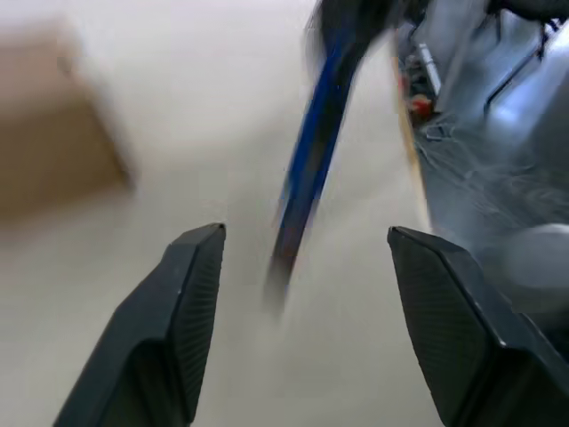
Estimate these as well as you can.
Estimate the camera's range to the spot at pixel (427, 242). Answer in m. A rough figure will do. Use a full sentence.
The range from the camera to the spot at pixel (427, 242) is 0.08 meters.

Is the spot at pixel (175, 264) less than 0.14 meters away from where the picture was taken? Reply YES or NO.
YES

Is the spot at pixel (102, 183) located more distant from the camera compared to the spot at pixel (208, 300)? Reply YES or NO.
YES

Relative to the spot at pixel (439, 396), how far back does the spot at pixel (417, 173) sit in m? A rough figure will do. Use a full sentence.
The extra depth of the spot at pixel (417, 173) over the spot at pixel (439, 396) is 0.16 meters.

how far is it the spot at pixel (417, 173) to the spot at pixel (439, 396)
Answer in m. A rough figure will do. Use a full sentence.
The segment joining the spot at pixel (417, 173) and the spot at pixel (439, 396) has a length of 0.18 meters.

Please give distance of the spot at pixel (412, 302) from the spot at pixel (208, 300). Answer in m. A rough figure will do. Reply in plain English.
Straight-line distance, the spot at pixel (412, 302) to the spot at pixel (208, 300): 0.05 meters.

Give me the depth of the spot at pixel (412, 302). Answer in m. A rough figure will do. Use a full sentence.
The spot at pixel (412, 302) is at a depth of 0.09 meters.

